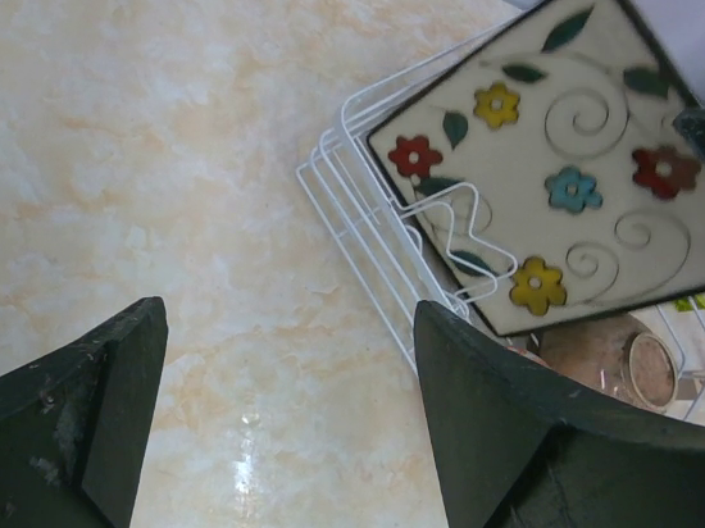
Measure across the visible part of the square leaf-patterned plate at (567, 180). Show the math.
Real span ≈ 22.0 cm
Opposite edges: (479, 47), (652, 304)
Apparent span = √((652 - 479)² + (304 - 47)²) = 310 px
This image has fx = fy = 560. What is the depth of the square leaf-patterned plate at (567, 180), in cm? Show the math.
Distance from the camera = focal length · real span / apparent span = 560 · 22.0 / 310 = 39.7 cm
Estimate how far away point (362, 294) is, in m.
0.467
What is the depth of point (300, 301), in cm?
44.0
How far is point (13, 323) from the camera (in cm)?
34.6
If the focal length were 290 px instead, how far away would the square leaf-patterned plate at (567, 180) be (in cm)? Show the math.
Distance from the camera = focal length · real span / apparent span = 290 · 22.0 / 310 = 20.6 cm
